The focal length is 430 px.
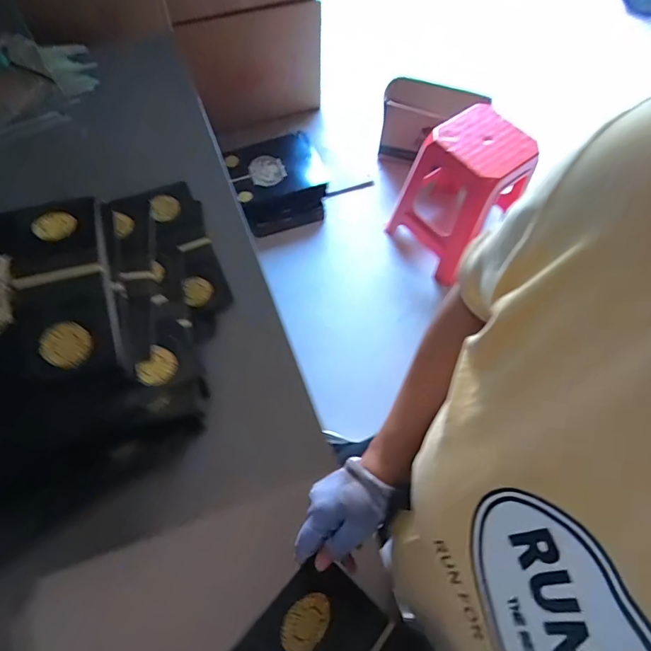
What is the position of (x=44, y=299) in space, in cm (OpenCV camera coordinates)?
(-37.2, -3.4, 56.2)

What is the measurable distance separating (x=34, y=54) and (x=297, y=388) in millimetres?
910

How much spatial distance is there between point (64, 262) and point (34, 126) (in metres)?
0.554

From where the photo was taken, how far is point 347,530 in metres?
0.406

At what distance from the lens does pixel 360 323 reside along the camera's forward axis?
1.648 metres

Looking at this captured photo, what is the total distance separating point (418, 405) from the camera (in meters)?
0.438

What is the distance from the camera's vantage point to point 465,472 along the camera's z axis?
233mm

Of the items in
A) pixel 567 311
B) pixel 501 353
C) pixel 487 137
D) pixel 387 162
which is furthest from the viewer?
pixel 387 162

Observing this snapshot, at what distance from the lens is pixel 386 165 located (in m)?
1.732

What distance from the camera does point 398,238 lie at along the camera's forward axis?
1.560 meters

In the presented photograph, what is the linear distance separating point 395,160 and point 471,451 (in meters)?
1.651

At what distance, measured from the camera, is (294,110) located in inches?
76.15

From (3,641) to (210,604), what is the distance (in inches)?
8.89

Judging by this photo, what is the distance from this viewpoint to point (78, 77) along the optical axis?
94.3 cm

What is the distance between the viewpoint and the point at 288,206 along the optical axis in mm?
1568

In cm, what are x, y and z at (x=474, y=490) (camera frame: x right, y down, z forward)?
(7.9, 8.8, 22.7)

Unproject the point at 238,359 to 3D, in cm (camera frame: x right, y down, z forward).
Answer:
(-12.8, 4.9, 62.4)

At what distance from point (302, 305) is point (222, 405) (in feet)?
3.434

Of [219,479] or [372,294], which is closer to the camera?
[219,479]

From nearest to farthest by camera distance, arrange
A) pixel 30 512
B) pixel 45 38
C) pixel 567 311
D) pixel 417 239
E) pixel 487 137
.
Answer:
pixel 567 311 → pixel 30 512 → pixel 45 38 → pixel 487 137 → pixel 417 239

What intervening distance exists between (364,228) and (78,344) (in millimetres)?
1244

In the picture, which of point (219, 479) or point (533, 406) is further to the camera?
point (219, 479)
